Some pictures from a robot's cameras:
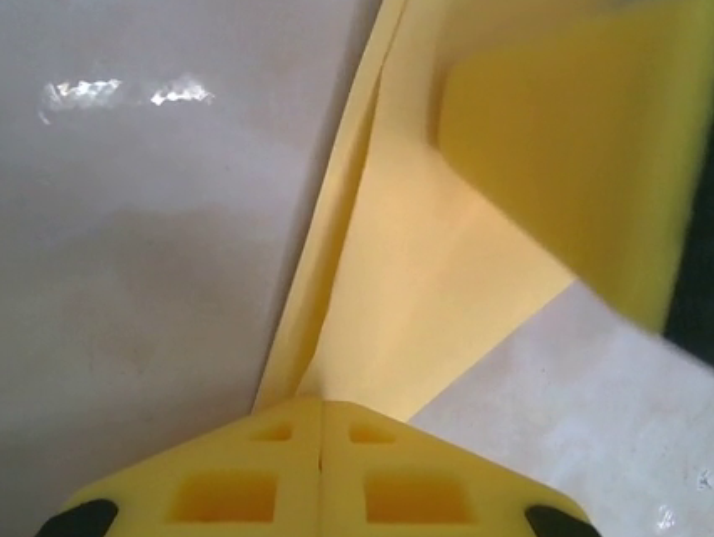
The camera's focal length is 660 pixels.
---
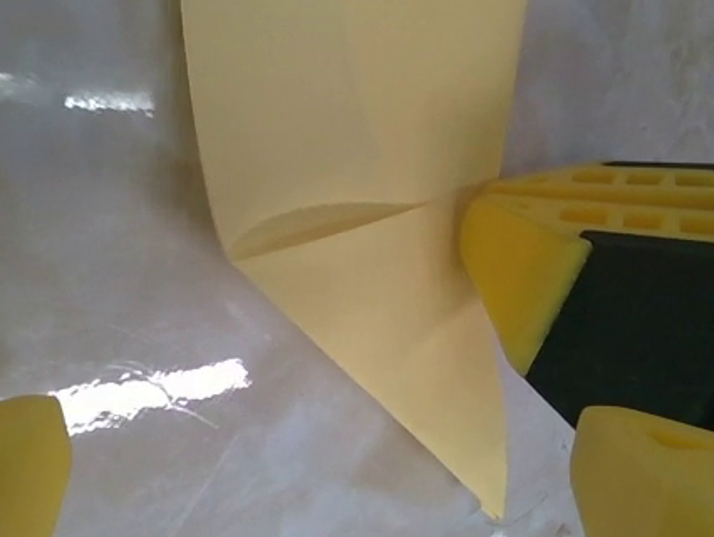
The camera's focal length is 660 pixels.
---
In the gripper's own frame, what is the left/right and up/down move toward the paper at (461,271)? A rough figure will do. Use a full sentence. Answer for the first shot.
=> The in-plane displacement between the gripper axis and the paper at (461,271) amounts to 2 cm to the right and 1 cm up.
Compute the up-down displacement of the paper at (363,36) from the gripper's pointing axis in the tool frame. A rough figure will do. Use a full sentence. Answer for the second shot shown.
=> The vertical component of the paper at (363,36)'s offset from the gripper axis, in the wrist image, is 4 cm up.
